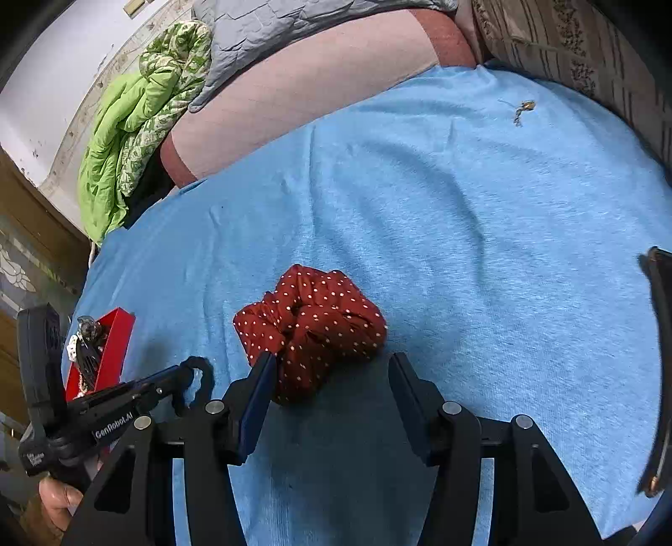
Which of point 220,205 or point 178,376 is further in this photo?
point 220,205

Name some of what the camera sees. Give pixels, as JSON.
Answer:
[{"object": "ring", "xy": [203, 371]}, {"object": "small gold earring", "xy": [523, 107]}]

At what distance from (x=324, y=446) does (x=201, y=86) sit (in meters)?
0.68

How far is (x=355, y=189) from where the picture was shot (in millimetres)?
237

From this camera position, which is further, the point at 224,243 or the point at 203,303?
the point at 224,243

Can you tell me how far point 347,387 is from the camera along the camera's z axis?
5.60 inches

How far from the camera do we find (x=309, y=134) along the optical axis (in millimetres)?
374

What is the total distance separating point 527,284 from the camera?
121 mm

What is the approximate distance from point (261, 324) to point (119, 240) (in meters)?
0.78

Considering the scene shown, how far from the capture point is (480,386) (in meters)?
0.11

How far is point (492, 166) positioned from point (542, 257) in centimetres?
10.3

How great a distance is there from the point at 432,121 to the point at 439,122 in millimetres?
12

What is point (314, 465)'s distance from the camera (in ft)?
0.40

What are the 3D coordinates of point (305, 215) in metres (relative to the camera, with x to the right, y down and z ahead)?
(-0.026, -0.073, 0.249)

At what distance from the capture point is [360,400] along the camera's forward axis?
0.442 feet

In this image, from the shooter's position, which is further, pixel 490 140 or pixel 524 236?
pixel 490 140

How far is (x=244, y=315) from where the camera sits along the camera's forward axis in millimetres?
160

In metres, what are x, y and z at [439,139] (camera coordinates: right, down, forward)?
(0.115, -0.159, 0.223)
